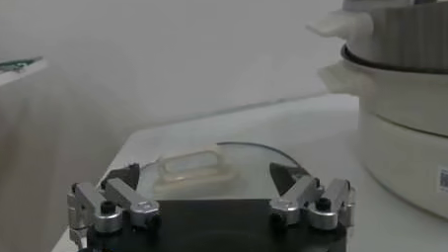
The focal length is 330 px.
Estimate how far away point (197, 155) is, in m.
0.45
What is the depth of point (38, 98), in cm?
76.5
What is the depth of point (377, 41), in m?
0.29
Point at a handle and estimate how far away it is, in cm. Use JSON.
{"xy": [344, 25], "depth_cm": 30.4}
